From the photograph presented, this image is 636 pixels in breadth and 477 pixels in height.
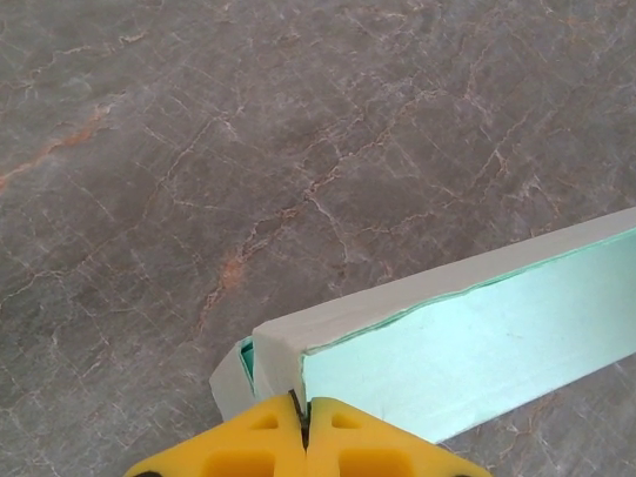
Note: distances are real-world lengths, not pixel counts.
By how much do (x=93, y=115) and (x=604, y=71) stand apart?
0.388 meters

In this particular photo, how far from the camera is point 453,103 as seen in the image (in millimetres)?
314

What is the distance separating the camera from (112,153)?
0.223 metres

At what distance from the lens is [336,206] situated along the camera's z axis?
0.256 meters

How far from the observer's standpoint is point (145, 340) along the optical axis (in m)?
0.198

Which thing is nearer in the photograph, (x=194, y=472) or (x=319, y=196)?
(x=194, y=472)

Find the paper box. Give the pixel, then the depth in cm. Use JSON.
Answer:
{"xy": [483, 340], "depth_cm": 12.8}

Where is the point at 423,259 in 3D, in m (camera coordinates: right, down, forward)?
(0.059, 0.012, 0.263)

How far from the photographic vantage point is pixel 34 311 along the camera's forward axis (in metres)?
0.188

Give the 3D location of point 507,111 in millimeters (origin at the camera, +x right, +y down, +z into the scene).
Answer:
(132, -89, 330)

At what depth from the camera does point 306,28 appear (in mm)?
295

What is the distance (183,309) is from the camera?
0.209m

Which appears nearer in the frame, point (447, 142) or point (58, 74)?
point (58, 74)

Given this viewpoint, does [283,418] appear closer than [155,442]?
Yes

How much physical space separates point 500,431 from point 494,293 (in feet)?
0.476

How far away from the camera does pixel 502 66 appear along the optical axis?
34.6cm

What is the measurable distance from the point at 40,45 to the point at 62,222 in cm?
9.9

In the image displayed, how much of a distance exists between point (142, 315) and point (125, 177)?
6.8 centimetres
